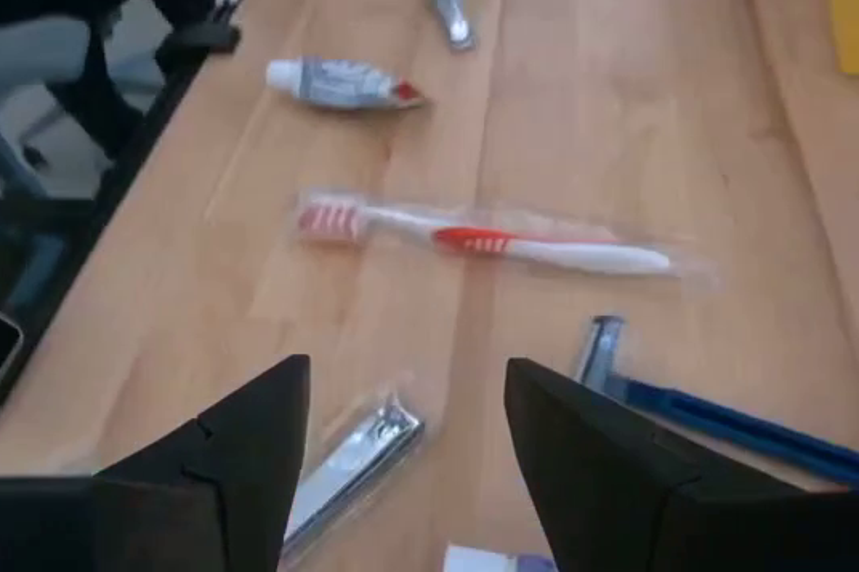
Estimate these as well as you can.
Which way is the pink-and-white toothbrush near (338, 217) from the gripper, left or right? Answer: Left
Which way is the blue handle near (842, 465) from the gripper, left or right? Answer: Right
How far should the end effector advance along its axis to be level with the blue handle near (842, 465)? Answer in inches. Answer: ~1.3 in
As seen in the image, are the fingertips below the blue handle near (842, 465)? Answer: No
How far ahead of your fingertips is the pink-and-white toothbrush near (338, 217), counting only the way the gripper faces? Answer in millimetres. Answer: ~148 mm
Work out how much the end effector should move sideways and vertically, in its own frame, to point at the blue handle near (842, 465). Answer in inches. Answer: Right by 5.2 in, down by 2.0 in
